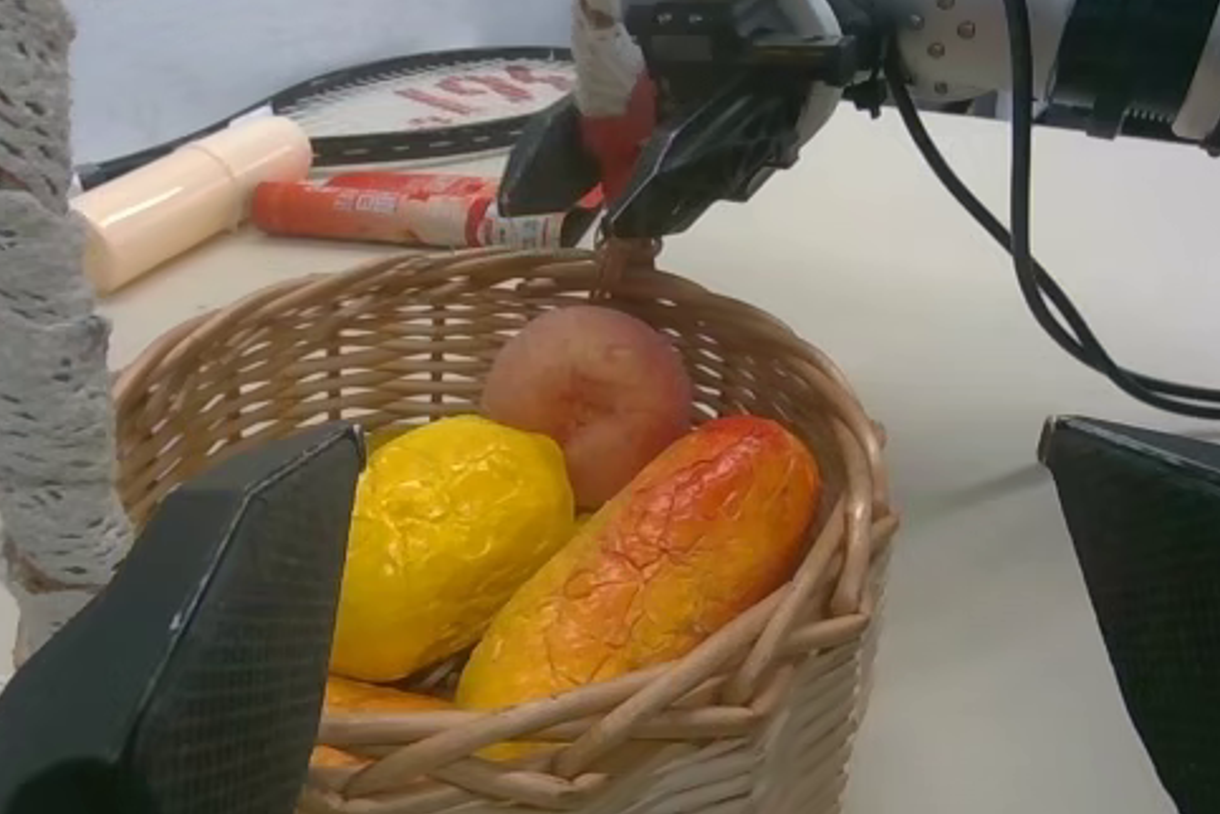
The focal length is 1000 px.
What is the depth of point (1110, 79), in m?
0.289
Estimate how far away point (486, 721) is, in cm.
13.7
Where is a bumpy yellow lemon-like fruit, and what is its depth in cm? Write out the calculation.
Position in the image: (466, 504)
Endpoints: (442, 659), (479, 419)
Size in the image = √((479 - 442)² + (659 - 419)²) = 243 px
True size ≈ 5.6 cm
Distance = focal length · true size / size in the image = 1000 · 5.6 / 243 = 23.0 cm
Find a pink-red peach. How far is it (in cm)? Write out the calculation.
Position in the image: (587, 377)
Endpoints: (548, 435), (654, 330)
Size in the image = √((654 - 548)² + (435 - 330)²) = 149 px
True size ≈ 3.8 cm
Distance = focal length · true size / size in the image = 1000 · 3.8 / 149 = 25.5 cm
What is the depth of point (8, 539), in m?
0.122
